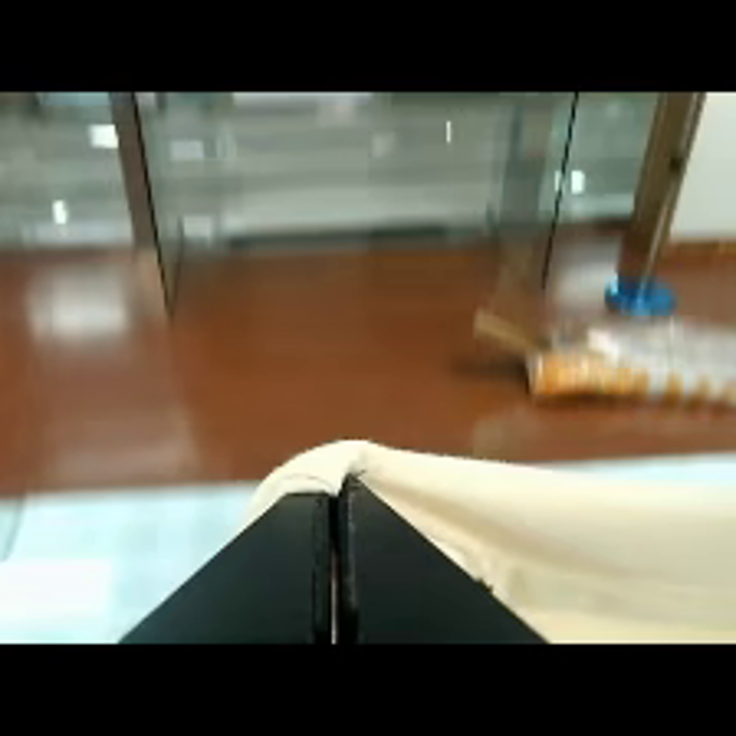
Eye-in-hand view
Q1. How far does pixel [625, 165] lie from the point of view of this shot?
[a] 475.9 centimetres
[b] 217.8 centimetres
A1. b

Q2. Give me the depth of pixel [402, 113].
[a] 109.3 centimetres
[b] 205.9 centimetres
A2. b

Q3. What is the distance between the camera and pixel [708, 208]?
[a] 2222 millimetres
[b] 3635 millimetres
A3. a

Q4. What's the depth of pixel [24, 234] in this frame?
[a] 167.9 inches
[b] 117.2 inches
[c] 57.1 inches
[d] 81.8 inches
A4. d

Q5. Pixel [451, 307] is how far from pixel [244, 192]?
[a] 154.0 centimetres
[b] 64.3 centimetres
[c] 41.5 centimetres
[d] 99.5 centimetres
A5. b

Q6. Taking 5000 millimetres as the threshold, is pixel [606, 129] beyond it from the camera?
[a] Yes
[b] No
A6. b

